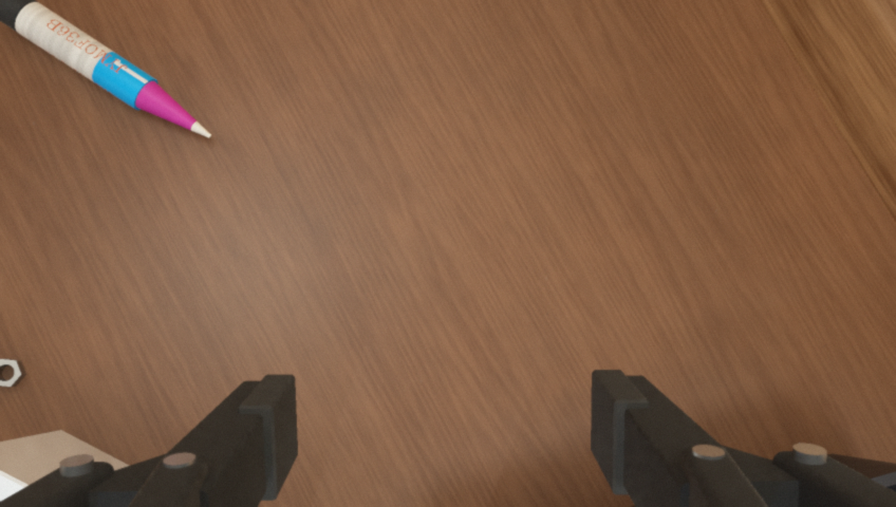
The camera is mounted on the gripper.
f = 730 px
what's the side-to-side gap from the fingers to the marker
A rough figure will do. Use a full sentence.
=> Centering the tool tip on the marker calls for a sideways translation of 0.14 m left.
Point column 292, row 221 — how much sideways and how much up or down to line up? A rough figure will do. Use a full sentence.
=> Aligning the claw with point column 292, row 221 in the end effector's frame takes 0.06 m left and 0.03 m up.
Give me the range from the camera to the nut. A rough figure will do. Tell me briefly.
=> The camera depth at the nut is 0.27 m.
The marker: how far above or below the gripper axis, as the wrist camera sees it? A rough figure will do. Use a full sentence.
=> In the gripper's own frame, the marker's up/down displacement from the approach line is 0.09 m up.
